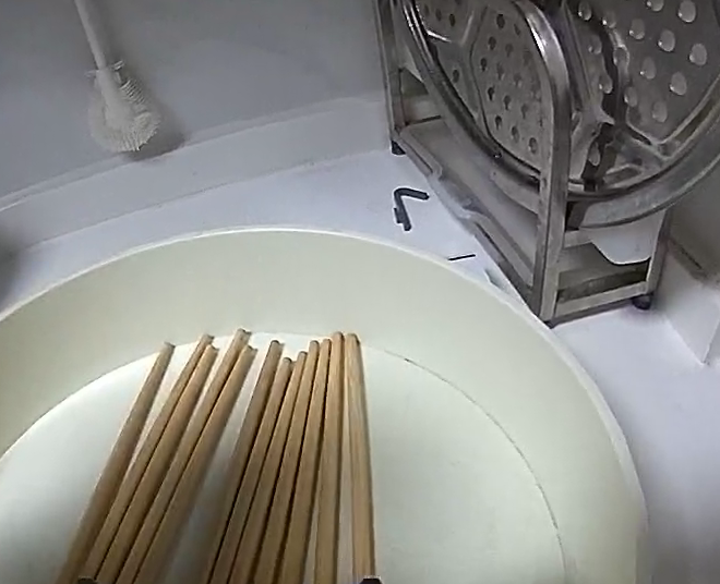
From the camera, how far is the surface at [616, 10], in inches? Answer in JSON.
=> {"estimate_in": 9.5}
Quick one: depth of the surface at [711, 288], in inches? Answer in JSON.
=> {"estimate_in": 12.5}
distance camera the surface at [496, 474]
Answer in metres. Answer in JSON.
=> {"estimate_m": 0.259}
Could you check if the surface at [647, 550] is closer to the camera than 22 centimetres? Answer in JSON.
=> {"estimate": true}
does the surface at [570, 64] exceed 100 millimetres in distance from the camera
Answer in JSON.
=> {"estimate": true}
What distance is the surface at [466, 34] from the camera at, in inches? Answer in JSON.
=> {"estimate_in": 14.1}
